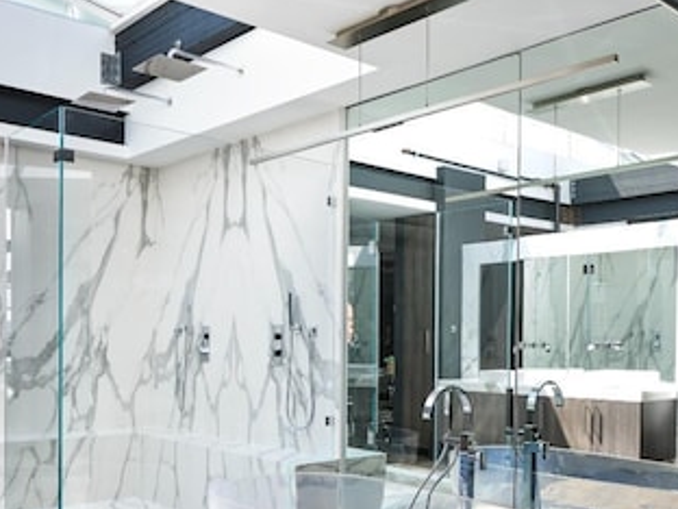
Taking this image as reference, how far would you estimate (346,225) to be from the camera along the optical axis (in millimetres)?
4787

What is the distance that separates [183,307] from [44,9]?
7.12ft

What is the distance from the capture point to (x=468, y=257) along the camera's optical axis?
4.10 metres

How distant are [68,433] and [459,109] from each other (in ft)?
9.17

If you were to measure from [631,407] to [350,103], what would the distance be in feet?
7.77

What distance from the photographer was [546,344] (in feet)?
11.6

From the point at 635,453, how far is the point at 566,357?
0.48 m

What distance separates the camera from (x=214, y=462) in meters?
5.21

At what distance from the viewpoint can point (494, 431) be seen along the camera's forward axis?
3.77 meters

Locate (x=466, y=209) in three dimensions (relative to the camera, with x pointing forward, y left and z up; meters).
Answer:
(4.11, -0.63, 0.21)

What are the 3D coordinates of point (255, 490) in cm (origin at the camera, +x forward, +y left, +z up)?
(346, 36, -101)

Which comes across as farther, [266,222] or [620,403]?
[266,222]

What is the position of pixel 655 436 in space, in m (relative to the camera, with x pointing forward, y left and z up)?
(3.09, -1.20, -0.69)

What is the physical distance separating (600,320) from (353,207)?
186 cm

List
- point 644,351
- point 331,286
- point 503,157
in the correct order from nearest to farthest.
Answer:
point 644,351 → point 503,157 → point 331,286

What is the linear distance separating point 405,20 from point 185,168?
9.64ft

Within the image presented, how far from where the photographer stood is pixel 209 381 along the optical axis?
552 centimetres

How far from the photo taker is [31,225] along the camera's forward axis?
4316mm

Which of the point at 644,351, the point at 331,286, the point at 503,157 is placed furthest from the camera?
the point at 331,286

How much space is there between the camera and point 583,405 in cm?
334

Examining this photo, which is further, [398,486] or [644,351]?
[398,486]

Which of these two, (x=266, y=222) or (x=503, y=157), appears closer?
(x=503, y=157)

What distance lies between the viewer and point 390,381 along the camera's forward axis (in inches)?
178
